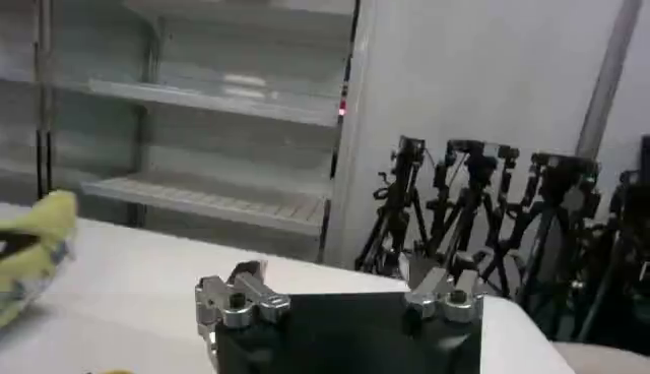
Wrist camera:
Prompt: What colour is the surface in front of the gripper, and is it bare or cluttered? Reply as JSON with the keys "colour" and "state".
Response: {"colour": "white", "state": "mostly bare"}

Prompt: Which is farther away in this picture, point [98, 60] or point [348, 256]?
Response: point [348, 256]

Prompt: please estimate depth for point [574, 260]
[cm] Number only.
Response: 109

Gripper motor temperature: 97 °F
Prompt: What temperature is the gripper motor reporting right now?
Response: The gripper motor is reporting 97 °F.

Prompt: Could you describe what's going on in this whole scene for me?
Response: A black and silver gripper reaches over a mostly bare white table, with a blurry yellow-green item at the left edge. Behind the table are empty shelves on the left and a row of black tripod-like stands against a pale wall on the right.

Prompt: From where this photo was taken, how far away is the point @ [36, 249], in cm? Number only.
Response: 34

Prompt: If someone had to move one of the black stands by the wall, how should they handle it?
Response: Steady it and lift it upright

